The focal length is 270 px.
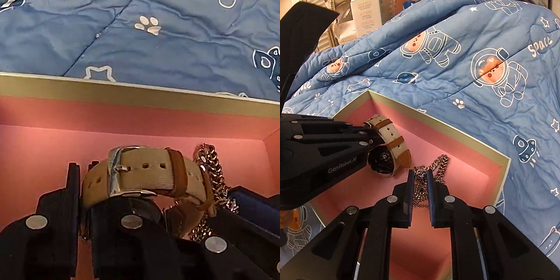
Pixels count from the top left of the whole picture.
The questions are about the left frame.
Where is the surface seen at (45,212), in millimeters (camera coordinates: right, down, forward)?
(-31, 26, 86)

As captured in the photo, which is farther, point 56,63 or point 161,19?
point 161,19

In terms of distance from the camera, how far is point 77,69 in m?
0.16

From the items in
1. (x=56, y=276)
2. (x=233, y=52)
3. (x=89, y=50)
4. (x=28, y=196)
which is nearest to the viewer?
(x=56, y=276)

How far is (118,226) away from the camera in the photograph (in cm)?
8.0

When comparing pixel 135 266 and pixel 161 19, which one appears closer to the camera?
pixel 135 266

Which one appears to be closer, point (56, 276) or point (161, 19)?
point (56, 276)

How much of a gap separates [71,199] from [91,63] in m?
0.11

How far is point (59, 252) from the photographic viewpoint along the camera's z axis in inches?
2.82

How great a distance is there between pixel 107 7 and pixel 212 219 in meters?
0.17

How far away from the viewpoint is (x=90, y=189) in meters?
0.09

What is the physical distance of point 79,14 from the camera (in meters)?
0.18

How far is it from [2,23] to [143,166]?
143 millimetres

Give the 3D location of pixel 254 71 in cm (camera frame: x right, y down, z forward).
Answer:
(10.6, -5.8, 22.5)

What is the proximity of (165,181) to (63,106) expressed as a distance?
64 mm

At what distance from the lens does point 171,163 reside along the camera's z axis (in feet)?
0.30

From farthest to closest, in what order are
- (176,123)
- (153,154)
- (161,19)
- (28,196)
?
(161,19)
(176,123)
(28,196)
(153,154)

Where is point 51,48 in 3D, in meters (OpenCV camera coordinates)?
(-0.057, -0.060, 0.161)

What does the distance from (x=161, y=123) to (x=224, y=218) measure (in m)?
0.07

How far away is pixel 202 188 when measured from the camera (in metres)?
0.10

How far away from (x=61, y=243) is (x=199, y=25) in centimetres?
20.3

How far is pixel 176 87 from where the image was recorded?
0.18m

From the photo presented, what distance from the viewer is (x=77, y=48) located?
0.555 feet
